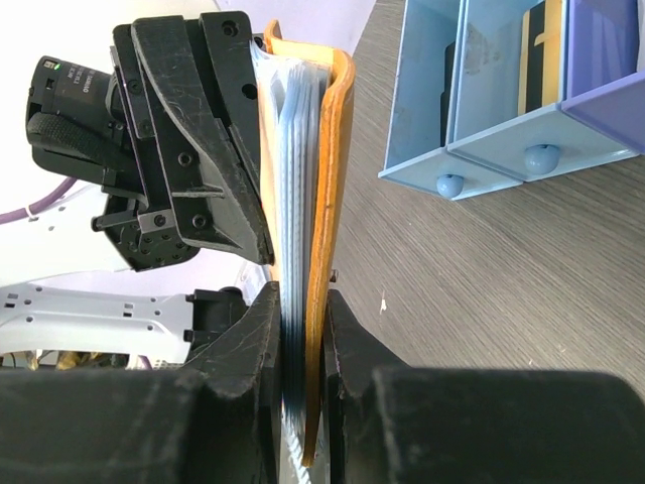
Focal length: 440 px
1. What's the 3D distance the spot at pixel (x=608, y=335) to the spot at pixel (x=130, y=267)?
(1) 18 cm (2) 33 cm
2
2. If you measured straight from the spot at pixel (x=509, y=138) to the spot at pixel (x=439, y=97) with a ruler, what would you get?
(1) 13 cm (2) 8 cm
1
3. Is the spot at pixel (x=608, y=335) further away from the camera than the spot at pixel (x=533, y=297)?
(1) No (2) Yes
1
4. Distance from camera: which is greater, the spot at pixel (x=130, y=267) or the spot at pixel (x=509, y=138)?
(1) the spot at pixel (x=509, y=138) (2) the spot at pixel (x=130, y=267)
2
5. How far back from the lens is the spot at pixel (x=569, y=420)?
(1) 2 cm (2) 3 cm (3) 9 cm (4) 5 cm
2
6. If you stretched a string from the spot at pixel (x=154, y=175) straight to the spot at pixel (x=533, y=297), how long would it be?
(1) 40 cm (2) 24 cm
2
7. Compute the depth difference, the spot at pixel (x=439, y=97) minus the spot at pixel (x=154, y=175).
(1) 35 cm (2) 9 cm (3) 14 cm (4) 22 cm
3
